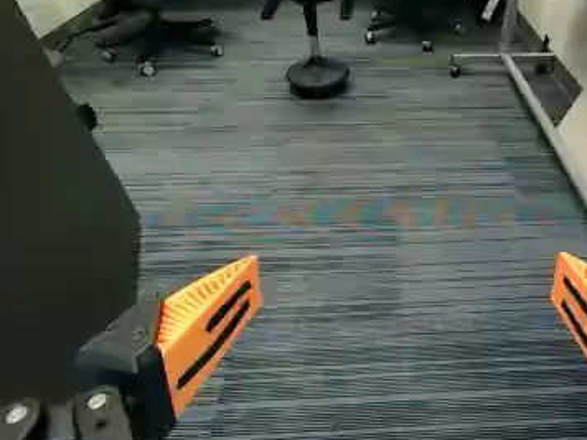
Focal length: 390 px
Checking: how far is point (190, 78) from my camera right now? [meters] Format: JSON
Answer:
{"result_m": 2.21}
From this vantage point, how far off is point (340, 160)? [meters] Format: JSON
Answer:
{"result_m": 1.55}
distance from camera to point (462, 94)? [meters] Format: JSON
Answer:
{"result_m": 1.75}
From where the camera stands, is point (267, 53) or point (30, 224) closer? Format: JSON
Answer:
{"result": "point (30, 224)"}
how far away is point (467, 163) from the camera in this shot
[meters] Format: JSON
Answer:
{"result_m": 1.42}
